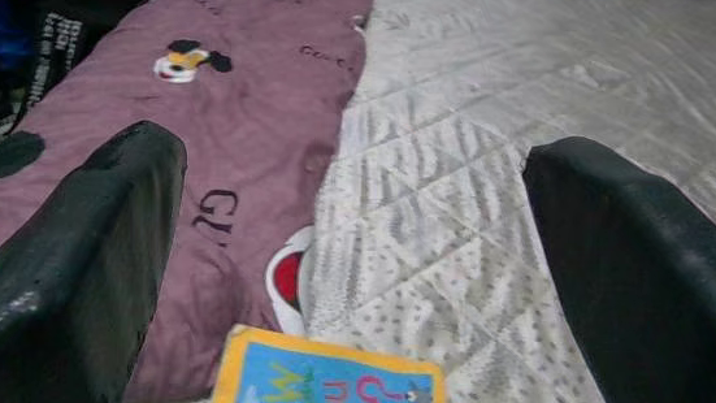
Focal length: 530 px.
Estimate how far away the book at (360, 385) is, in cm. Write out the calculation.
True span: about 18.9 cm
Opposite edges: (216, 385), (443, 385)
Apparent span = 443 - 216 = 227 px
Distance from the camera = focal length * true span / apparent span = 530 * 18.9 / 227 = 44.1 cm
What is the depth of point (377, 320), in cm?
50.5
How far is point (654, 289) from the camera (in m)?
0.066
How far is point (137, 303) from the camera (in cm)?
7.9
